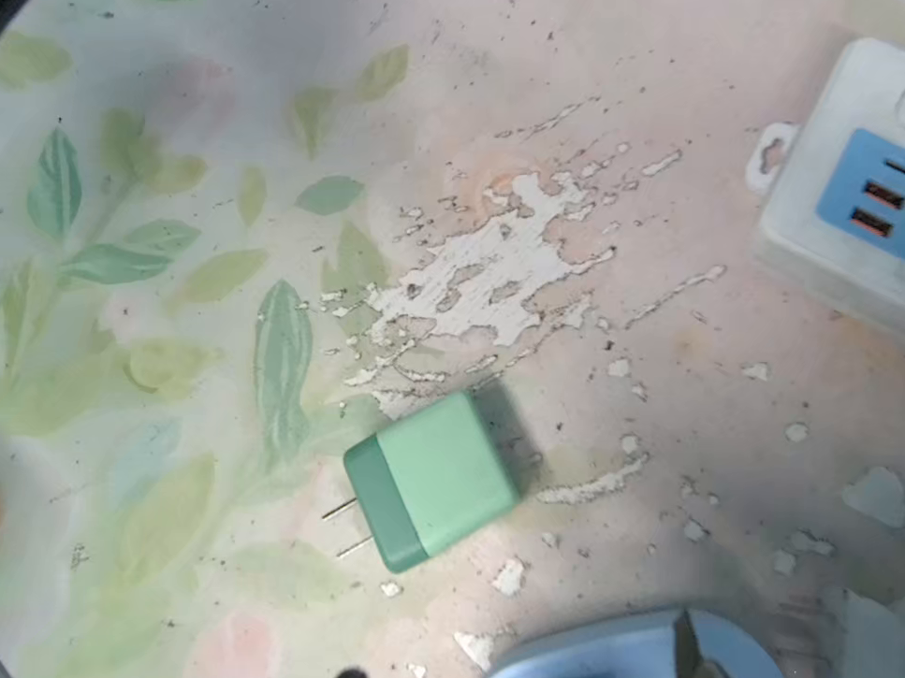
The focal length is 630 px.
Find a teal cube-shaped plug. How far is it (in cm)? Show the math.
Pixel: (426, 475)
Opposite edges: (364, 514), (494, 449)
Size in the image = √((494 - 364)² + (514 - 449)²) = 145 px
Physical size ≈ 4.6 cm
Distance = focal length × physical size / size in the image = 630 × 4.6 / 145 = 20.0 cm
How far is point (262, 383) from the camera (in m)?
0.243
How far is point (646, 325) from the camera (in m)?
0.234
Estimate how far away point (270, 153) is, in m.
0.265
